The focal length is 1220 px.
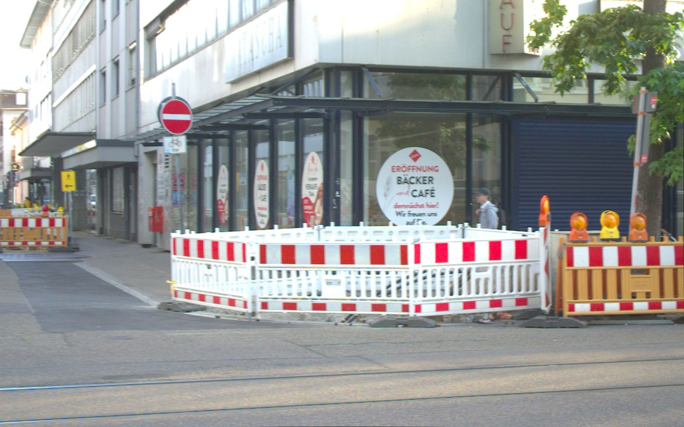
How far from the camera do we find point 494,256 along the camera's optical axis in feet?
51.1

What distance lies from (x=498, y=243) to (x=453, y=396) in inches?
251

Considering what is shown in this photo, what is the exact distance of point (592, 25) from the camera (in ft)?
56.2

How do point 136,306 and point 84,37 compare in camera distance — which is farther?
point 84,37

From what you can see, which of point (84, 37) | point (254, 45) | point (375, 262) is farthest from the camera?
point (84, 37)

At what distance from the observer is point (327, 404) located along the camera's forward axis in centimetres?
912

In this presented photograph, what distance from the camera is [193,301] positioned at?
17.3 m

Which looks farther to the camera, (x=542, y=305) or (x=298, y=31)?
(x=298, y=31)

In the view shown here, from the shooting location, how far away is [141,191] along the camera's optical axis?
140 ft

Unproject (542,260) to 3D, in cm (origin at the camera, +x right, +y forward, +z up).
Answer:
(263, 1584, -66)

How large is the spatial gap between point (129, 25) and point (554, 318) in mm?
31799

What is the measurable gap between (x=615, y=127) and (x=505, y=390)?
13004 millimetres

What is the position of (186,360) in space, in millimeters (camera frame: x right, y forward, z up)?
(-1451, 11588, -1431)

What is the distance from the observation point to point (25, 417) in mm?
8572

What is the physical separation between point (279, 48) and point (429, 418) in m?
14.4

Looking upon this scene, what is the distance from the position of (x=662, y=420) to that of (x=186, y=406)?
3.41 m

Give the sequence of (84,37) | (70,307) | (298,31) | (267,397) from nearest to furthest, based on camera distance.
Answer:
(267,397) → (70,307) → (298,31) → (84,37)

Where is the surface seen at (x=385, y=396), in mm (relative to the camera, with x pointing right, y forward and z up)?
(356, 9472, -1447)

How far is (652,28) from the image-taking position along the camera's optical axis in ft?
55.7

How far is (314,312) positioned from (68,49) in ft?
183

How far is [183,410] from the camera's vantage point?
29.1 ft

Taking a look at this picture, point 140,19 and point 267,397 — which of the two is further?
point 140,19

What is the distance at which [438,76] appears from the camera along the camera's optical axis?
78.0 ft
